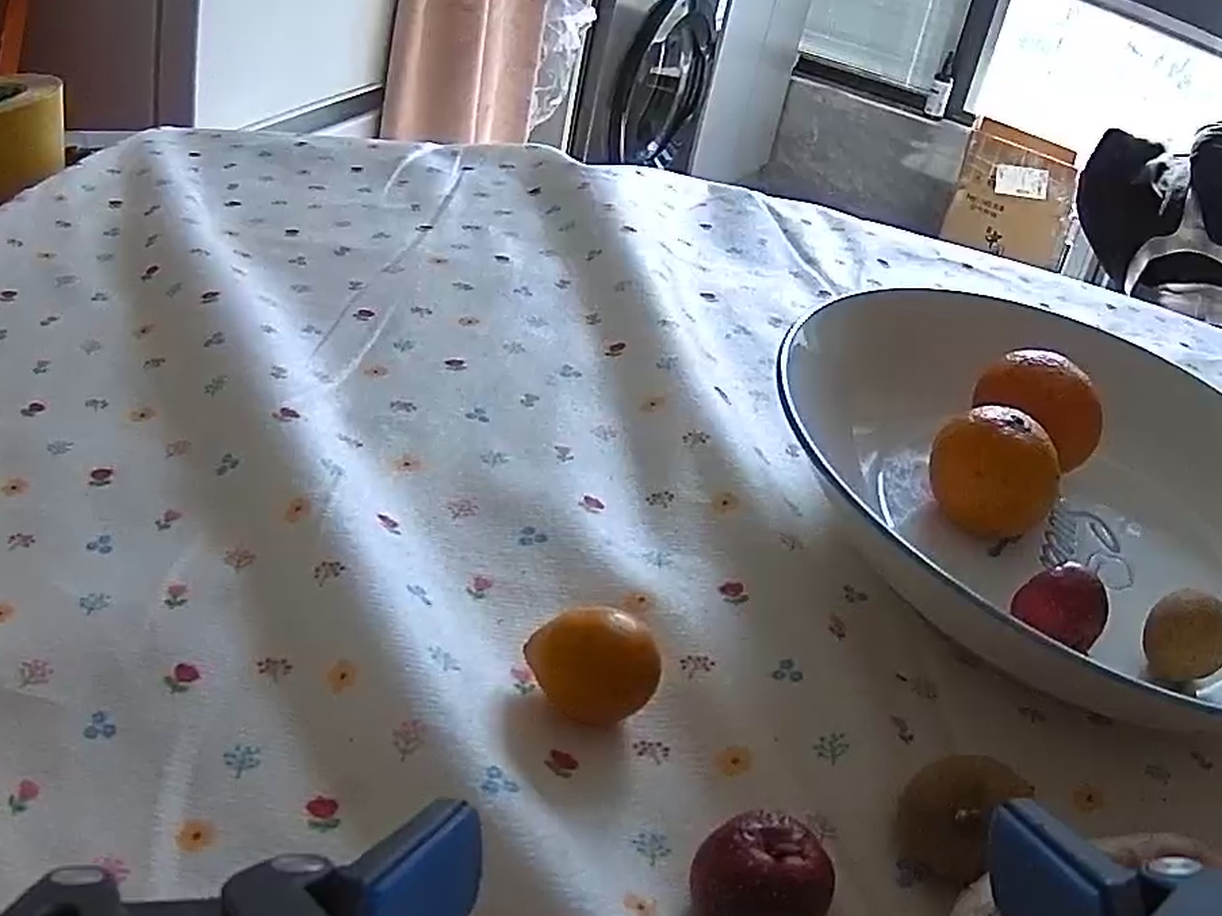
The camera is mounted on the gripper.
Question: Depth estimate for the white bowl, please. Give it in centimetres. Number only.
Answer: 33.5

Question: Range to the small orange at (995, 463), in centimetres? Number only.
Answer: 27.6

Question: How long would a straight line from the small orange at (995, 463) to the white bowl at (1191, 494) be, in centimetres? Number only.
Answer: 10.7

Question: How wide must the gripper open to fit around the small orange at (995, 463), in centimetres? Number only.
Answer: 3.8

